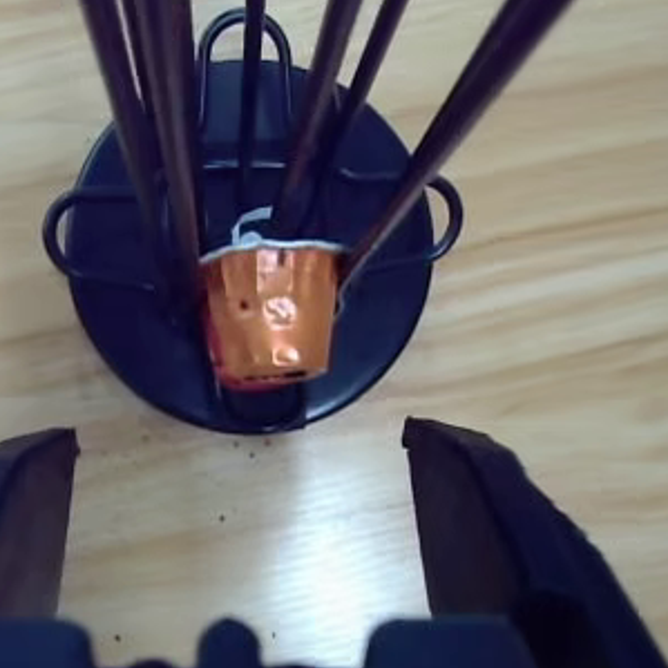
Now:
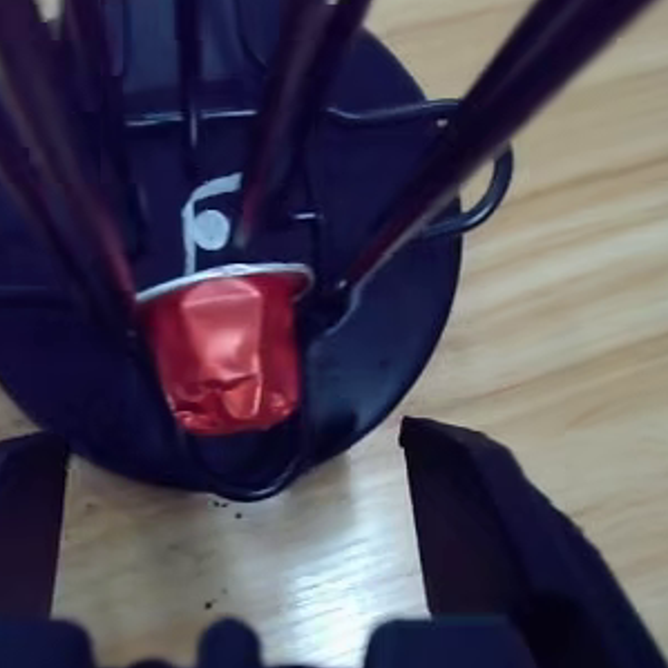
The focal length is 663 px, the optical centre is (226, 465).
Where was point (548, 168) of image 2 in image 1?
[511, 221]
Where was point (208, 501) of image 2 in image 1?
[231, 442]
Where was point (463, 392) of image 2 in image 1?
[426, 380]
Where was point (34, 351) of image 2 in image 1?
[117, 320]
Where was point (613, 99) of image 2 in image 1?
[560, 173]
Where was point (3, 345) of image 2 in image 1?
[95, 314]
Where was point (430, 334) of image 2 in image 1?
[402, 336]
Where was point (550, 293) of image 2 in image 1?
[498, 314]
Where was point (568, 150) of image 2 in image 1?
[522, 209]
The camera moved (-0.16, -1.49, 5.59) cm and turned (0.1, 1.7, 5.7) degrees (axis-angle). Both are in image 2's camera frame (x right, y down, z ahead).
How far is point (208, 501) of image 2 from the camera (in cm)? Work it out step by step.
In image 1: (231, 442)
Lens distortion: small
With the camera's turn undone = (231, 442) rotated by (-0.1, -1.7, -5.7) degrees = (209, 444)
Disparity in y = 444 - 501 = -57 px
Pixels from centre = 444 - 465 = -21 px
Depth = (focal length · move down - pixels from centre · move ahead) / disparity = (663 · (-1.49) - (-21) · 5.59) / (-57) = (-987.87 - (-117.39)) / (-57) = -870.48 / (-57) = 15.3 cm
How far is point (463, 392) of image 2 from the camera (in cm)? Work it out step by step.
In image 1: (426, 380)
Lens distortion: small
With the camera's turn undone = (426, 380) rotated by (-0.1, -1.7, -5.7) degrees = (395, 364)
Disparity in x = 395 - 463 = -68 px
Pixels from centre = 395 - 226 = 169 px
Depth = (focal length · move right - pixels from centre · move ahead) / disparity = (663 · (-0.16) - 169 · 5.59) / (-68) = (-106.08 - 944.71) / (-68) = -1050.79 / (-68) = 15.5 cm
